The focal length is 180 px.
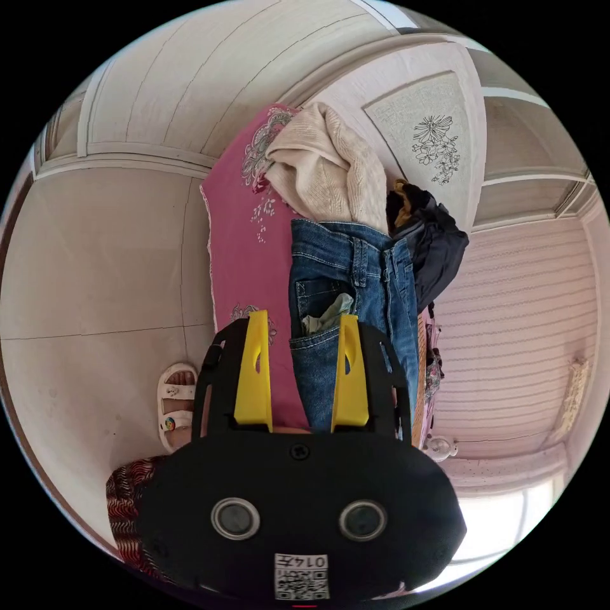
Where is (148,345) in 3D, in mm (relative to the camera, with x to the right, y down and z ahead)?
(-535, 116, 451)

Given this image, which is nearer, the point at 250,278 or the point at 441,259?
the point at 250,278

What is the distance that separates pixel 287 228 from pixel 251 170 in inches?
7.12

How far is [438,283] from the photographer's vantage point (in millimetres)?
593

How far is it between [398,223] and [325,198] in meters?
0.461

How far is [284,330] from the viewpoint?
0.249m

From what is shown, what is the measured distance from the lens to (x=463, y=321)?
1.588 m

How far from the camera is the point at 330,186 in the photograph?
0.667 ft

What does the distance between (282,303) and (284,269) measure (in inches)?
1.89

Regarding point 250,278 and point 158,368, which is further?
point 158,368

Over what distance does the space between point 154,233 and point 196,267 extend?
220 millimetres

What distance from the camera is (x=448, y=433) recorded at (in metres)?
1.642

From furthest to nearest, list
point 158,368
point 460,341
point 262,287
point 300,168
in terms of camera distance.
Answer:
1. point 460,341
2. point 158,368
3. point 262,287
4. point 300,168

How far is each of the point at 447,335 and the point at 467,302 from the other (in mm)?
460

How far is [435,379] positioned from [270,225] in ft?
4.009

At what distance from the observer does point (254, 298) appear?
291 millimetres

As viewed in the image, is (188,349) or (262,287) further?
(188,349)

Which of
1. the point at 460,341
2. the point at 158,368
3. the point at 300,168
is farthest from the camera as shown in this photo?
the point at 460,341

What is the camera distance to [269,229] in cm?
25.2

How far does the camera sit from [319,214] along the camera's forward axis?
0.687ft

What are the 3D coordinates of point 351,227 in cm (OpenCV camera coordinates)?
(5.8, -11.1, 21.7)

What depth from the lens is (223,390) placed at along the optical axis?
6.7cm

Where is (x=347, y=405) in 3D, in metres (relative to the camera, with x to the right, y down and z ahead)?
(0.016, 0.039, 0.066)
